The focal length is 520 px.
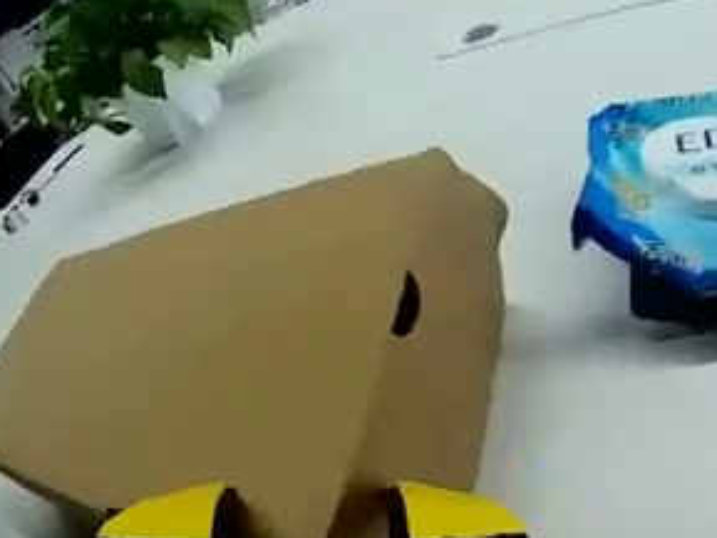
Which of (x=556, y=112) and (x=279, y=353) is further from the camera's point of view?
(x=556, y=112)

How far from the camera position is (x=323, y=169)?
43.5 cm

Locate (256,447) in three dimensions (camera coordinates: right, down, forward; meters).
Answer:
(-0.026, 0.046, 0.128)

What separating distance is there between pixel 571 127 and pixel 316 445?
10.88 inches

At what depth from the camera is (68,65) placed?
58.2cm

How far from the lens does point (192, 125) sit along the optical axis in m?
0.722

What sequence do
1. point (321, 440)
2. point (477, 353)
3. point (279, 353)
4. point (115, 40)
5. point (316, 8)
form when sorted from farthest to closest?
point (316, 8)
point (115, 40)
point (477, 353)
point (279, 353)
point (321, 440)

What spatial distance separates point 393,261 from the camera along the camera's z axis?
0.500ft

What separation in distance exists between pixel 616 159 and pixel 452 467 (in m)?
0.155

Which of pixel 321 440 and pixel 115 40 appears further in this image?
pixel 115 40

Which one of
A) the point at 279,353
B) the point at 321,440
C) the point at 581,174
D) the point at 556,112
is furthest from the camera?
the point at 556,112

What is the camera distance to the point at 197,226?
221 mm

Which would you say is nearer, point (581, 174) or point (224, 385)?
point (224, 385)

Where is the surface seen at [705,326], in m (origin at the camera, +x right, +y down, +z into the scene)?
(0.144, 0.024, 0.181)

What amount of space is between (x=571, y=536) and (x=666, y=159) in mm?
157

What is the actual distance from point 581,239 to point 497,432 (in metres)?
0.084

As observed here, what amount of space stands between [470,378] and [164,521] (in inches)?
4.37

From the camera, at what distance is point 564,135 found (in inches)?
12.24

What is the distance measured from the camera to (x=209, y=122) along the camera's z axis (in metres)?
0.728

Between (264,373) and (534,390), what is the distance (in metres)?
0.120

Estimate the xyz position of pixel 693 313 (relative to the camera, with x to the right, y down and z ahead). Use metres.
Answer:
(0.135, 0.018, 0.179)

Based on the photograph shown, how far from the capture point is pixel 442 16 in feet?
1.876

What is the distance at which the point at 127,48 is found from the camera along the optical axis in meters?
0.596
